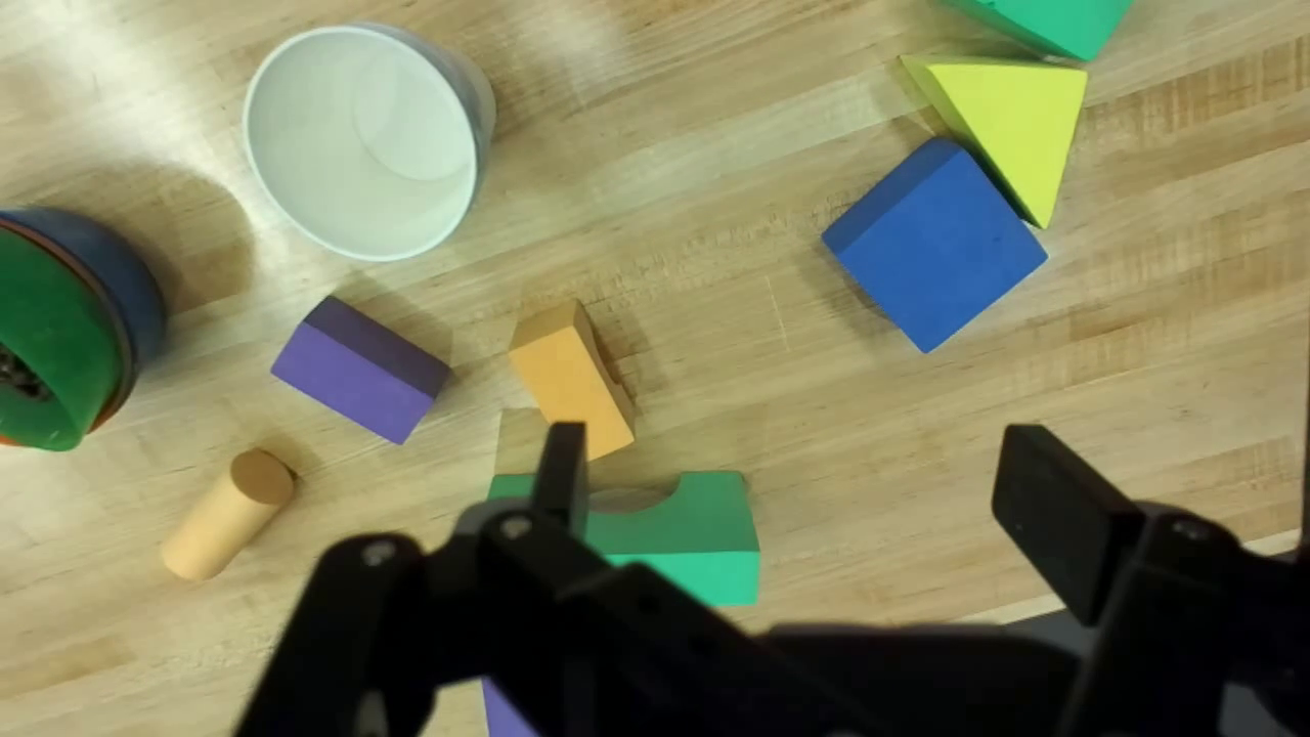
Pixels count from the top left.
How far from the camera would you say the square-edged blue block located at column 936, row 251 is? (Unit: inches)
About 14.2 in.
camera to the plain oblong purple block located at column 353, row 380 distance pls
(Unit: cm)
About 38.2 cm.
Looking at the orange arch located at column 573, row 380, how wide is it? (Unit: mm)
About 45 mm.
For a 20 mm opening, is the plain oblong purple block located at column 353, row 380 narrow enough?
No.
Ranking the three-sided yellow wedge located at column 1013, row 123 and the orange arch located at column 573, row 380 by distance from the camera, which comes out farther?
The orange arch.
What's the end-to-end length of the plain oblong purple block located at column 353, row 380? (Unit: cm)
About 7.4 cm.
